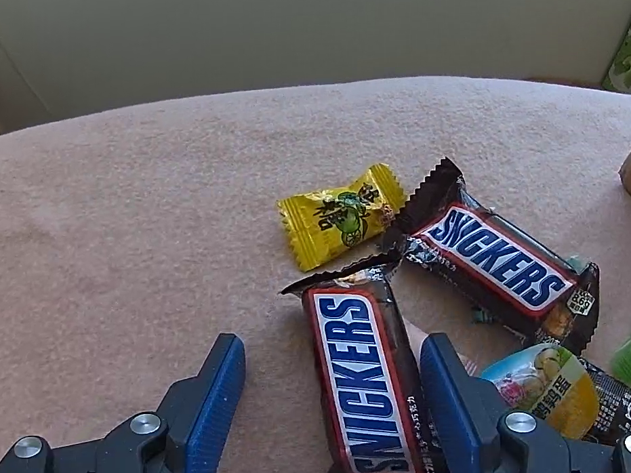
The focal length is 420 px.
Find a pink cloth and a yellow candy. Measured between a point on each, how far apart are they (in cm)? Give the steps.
Pink cloth: at (30, 282), depth ≈ 13.0 cm
Yellow candy: at (331, 221), depth ≈ 14.9 cm
Offset in the image plane ≈ 12.0 cm
Depth offset = 14.9 - 13.0 = 1.9 cm
Total distance = √(offset in the image plane² + depth offset²) = √(12.0² + 1.9²) = 12.1 cm
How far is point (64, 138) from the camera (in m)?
0.175
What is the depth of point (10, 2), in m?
0.372
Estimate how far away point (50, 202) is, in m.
0.152
